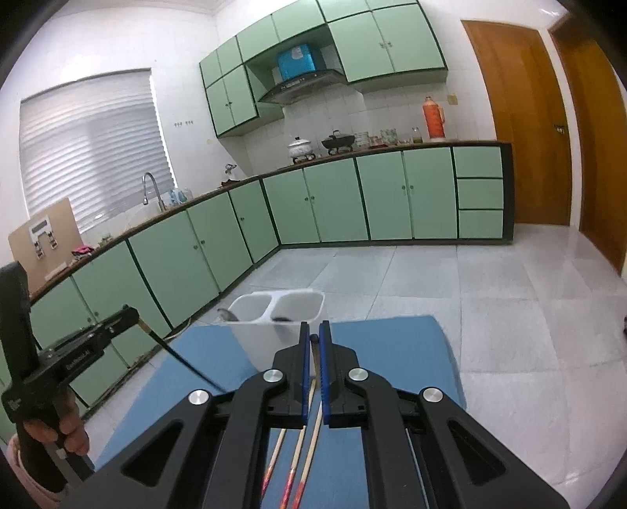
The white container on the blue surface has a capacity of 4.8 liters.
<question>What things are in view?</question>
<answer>There are green cabinets, a white container, chopsticks, a blue surface, a faucet, pots, a red flask, a range hood, a window with blinds, wooden doors and black grippers.</answer>
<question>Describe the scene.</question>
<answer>This is a kitchen with pale green cabinets along a curved-looking counter, white tiled walls and a shiny light tiled floor. In front, a white container and some chopsticks rest on a blue surface near a black gripper. A hand on the left holds another black gripper device that is gripping a dark utensil.</answer>
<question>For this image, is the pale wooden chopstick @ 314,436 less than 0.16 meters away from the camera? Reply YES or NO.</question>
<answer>NO</answer>
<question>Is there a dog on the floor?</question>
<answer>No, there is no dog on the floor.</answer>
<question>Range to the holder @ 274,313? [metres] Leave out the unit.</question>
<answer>0.34</answer>
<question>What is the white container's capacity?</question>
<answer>4.8 liters</answer>
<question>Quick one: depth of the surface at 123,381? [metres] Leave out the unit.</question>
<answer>1.03</answer>
